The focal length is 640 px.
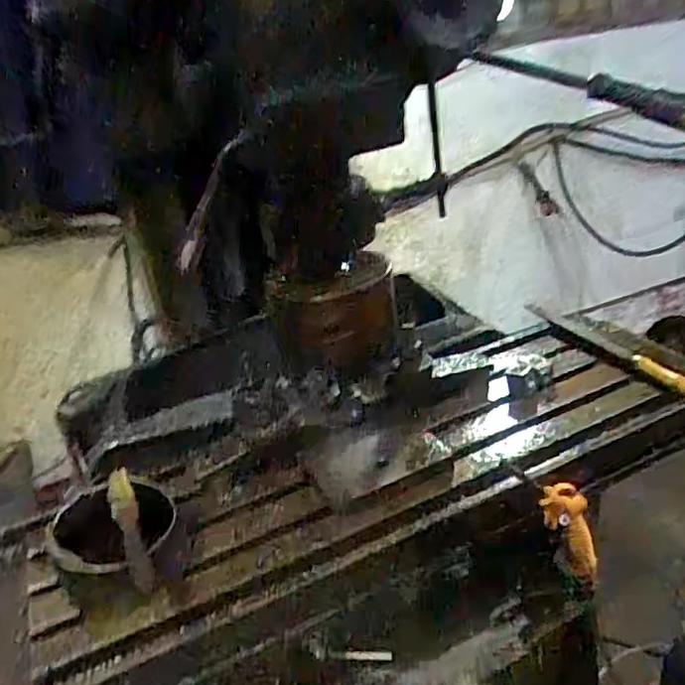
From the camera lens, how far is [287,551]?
56.7 centimetres

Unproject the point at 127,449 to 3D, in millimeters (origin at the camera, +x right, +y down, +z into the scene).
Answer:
(-252, 125, 753)

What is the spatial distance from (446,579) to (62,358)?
5.024 feet

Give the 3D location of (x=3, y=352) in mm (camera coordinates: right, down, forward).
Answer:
(-933, 29, 1769)

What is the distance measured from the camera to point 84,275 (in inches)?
66.48

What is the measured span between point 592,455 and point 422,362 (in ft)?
0.661

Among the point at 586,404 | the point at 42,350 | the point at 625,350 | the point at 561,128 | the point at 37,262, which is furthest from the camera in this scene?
the point at 561,128

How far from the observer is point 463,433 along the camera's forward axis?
693mm

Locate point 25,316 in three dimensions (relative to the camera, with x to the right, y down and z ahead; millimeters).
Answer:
(-851, -71, 1725)

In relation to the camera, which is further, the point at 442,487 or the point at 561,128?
the point at 561,128

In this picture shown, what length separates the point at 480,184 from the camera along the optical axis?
76.52 inches

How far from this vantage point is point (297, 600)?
0.550m

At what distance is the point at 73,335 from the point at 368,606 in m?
1.477

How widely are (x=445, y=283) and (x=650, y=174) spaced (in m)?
0.845

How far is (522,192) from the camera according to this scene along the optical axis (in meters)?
2.031

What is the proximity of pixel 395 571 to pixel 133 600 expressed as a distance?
22.6cm

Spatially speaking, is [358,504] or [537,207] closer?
[358,504]

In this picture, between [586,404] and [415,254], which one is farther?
[415,254]

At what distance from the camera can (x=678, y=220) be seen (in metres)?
2.506

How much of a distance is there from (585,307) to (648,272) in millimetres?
319

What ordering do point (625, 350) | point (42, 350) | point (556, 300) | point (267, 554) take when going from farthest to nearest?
1. point (556, 300)
2. point (42, 350)
3. point (625, 350)
4. point (267, 554)

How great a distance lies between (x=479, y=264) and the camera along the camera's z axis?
87.39 inches

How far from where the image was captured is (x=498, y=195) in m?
2.011
